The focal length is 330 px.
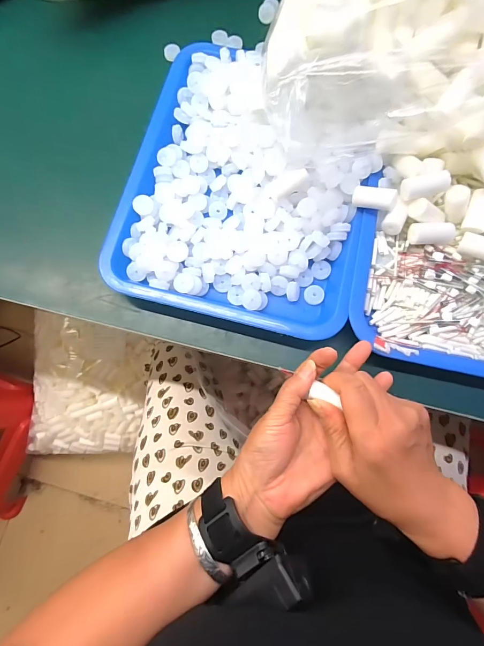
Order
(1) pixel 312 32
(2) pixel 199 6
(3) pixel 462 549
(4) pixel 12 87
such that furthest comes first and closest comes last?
(2) pixel 199 6 → (4) pixel 12 87 → (1) pixel 312 32 → (3) pixel 462 549

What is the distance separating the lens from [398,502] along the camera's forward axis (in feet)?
0.81

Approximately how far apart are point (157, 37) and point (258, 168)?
0.33 metres

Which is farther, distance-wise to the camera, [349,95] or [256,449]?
[349,95]

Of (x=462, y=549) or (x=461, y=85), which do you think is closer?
(x=462, y=549)

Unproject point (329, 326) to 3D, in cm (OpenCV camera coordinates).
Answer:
(8.7, 0.3, 33.3)

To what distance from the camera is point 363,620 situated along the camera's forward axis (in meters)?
0.27

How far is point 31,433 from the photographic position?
909 mm

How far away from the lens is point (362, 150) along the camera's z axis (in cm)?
34.8

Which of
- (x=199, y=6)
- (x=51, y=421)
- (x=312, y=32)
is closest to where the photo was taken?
(x=312, y=32)

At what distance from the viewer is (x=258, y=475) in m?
0.27

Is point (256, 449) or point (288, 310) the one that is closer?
point (256, 449)

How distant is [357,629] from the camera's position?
10.50 inches

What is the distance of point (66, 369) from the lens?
33.80 inches

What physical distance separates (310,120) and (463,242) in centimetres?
19.8

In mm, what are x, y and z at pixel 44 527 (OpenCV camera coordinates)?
(-604, 627, 1024)

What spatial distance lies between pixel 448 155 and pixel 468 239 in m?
0.09

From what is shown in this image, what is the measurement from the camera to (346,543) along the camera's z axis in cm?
30.7

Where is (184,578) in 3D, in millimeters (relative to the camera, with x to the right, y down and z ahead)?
(-42, 188, 246)

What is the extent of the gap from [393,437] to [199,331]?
21.0cm

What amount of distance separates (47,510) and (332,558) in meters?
1.06

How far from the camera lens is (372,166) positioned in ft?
1.16

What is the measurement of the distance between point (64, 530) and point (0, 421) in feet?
1.37
